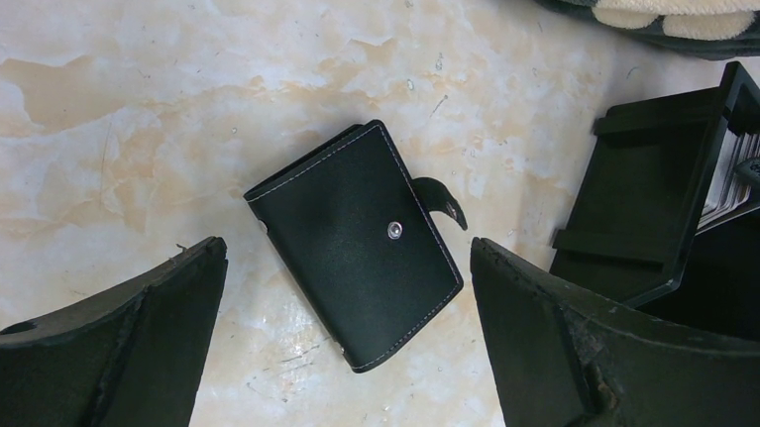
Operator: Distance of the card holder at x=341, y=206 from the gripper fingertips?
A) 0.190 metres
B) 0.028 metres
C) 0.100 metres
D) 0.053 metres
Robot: D
